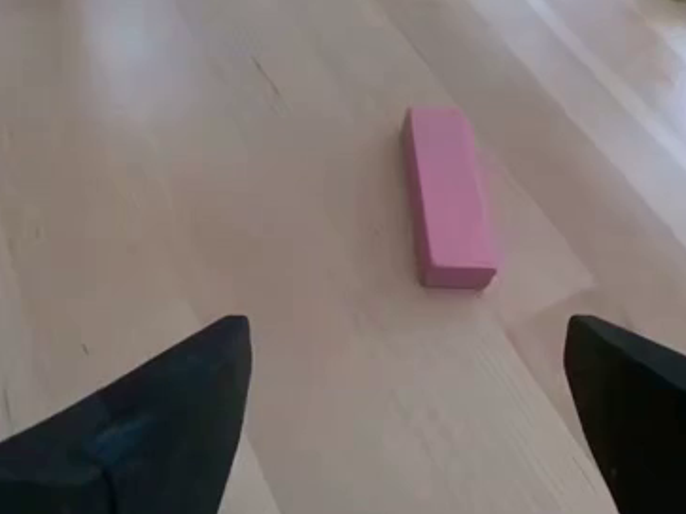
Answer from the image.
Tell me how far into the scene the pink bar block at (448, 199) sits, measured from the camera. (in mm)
223

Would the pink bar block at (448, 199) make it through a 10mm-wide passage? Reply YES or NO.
NO

